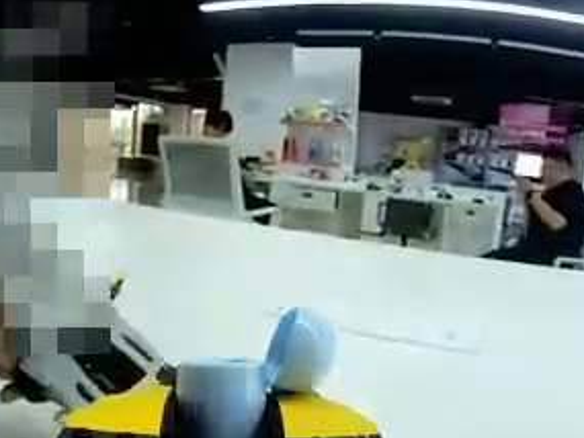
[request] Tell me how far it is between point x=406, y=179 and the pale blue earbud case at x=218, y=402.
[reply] 3.75 metres
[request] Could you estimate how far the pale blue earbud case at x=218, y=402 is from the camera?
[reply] 0.09 metres
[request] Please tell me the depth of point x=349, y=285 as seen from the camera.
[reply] 0.74 metres
